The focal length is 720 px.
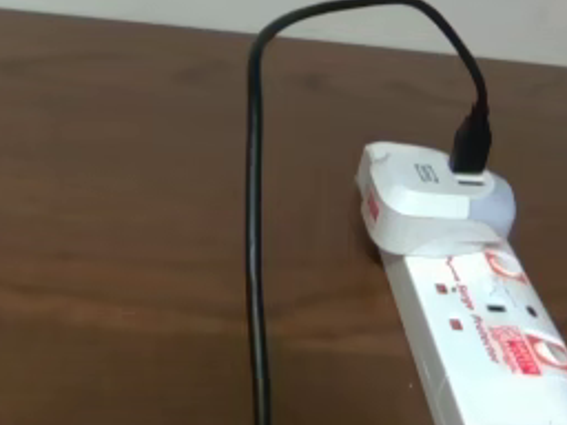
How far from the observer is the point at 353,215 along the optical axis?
0.416 metres

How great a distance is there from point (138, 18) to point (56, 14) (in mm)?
70

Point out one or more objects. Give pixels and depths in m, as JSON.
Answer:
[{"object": "socket", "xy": [490, 355], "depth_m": 0.315}]

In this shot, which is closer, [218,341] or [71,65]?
[218,341]

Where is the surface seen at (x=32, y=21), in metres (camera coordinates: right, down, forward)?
(-0.208, -0.158, 0.566)

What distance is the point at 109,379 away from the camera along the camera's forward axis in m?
0.301

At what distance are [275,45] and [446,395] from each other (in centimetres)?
36.4

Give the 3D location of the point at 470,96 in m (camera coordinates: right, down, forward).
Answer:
(0.142, -0.090, 0.560)

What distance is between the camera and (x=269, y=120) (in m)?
0.489

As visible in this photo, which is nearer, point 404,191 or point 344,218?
point 404,191

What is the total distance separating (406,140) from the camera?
1.615 feet

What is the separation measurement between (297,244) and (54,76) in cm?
23.4

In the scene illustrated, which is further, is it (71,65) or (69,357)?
(71,65)

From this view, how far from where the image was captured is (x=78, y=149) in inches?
16.83

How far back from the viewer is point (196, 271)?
359mm

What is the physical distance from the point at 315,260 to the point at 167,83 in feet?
0.668

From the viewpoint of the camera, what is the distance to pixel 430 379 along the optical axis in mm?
317

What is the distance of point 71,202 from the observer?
1.272ft
